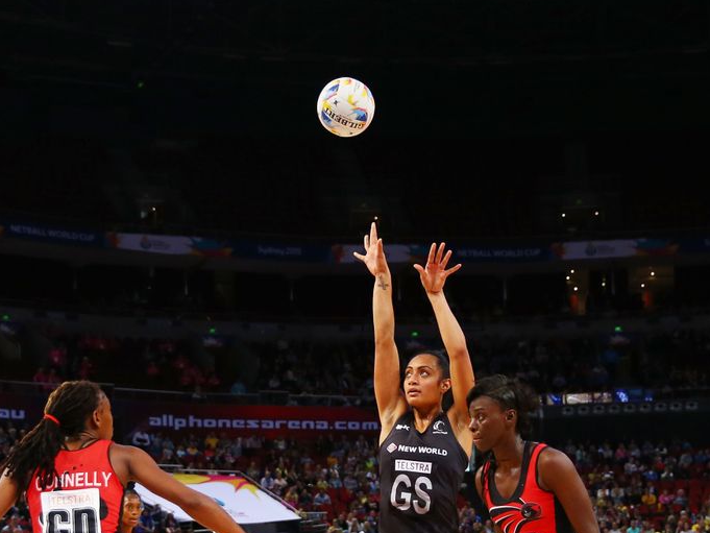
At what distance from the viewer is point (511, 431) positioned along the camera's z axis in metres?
6.87

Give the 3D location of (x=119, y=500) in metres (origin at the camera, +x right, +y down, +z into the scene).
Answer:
(-1.05, 1.04, 6.29)

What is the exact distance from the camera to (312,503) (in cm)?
4060

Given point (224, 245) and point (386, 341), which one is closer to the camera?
point (386, 341)

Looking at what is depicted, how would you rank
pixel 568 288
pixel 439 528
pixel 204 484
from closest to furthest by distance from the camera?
pixel 439 528 < pixel 204 484 < pixel 568 288

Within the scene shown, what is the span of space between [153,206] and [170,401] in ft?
23.7

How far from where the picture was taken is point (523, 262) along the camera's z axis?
48727 millimetres

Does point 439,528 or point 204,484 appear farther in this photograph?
point 204,484

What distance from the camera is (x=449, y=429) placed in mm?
7552

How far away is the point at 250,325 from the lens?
48501 millimetres

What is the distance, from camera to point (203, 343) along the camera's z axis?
48.1m

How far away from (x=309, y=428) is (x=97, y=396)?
39128 mm

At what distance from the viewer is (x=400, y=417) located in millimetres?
7712

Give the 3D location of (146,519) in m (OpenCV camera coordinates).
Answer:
(-5.24, 6.37, 35.59)

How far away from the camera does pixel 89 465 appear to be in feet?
20.7

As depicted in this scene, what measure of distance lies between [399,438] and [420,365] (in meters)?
0.41

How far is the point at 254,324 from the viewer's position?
159ft

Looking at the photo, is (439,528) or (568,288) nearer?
(439,528)

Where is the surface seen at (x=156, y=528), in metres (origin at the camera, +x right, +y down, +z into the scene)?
(-4.95, 6.55, 35.42)

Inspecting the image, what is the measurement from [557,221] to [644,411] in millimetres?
7453

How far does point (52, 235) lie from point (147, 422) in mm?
6465

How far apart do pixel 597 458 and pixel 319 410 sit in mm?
9202

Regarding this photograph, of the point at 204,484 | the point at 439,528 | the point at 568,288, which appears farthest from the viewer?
the point at 568,288
